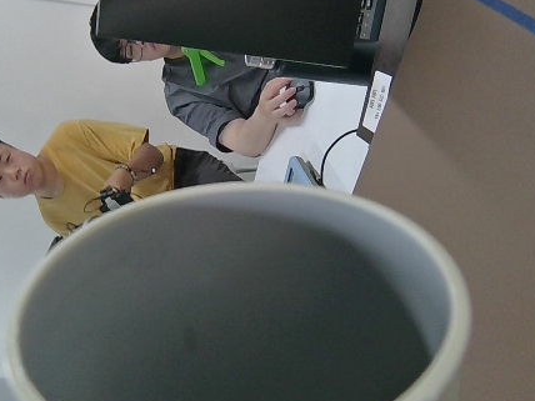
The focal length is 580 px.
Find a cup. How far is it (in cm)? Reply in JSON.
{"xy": [230, 330], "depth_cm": 14.7}
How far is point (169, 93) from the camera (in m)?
1.68
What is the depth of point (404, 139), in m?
0.65
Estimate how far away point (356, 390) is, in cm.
13.9
